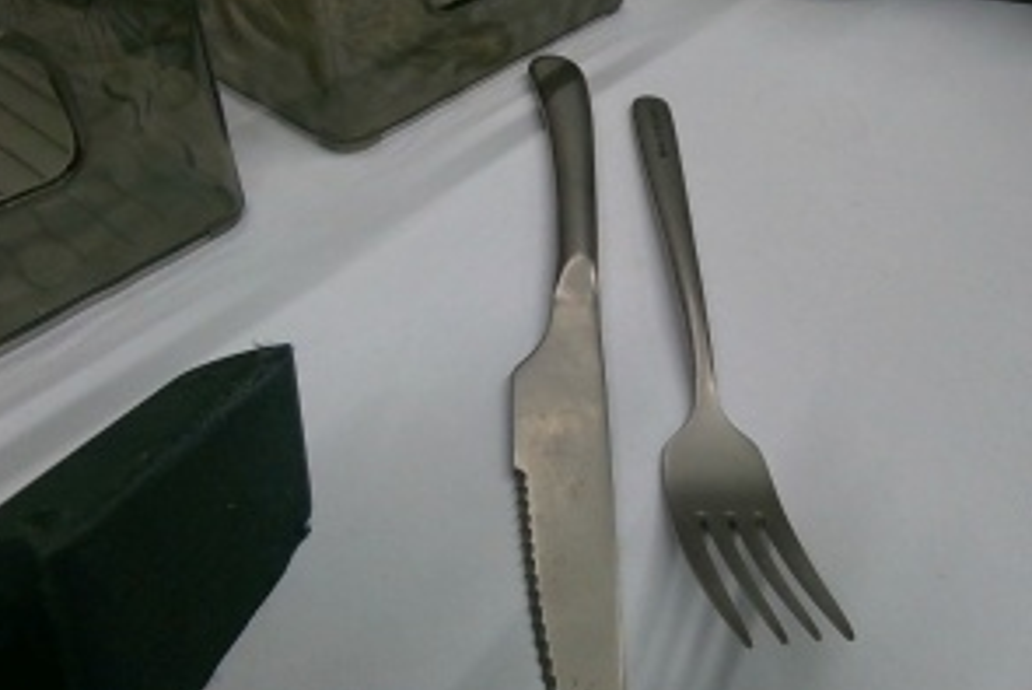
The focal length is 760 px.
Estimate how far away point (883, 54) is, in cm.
31.1
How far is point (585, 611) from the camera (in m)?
0.138
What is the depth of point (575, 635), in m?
0.134
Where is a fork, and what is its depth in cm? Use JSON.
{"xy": [725, 509], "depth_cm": 15.4}
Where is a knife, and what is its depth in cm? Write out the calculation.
Location: (561, 436)
Endpoints: (512, 403), (602, 398)
Size in pixels = sqrt((602 - 512)^2 + (403 - 398)^2) = 90 px
Physical size ≈ 2.0 cm
Distance = focal length * physical size / size in pixels = 760 * 2.0 / 90 = 16.9 cm
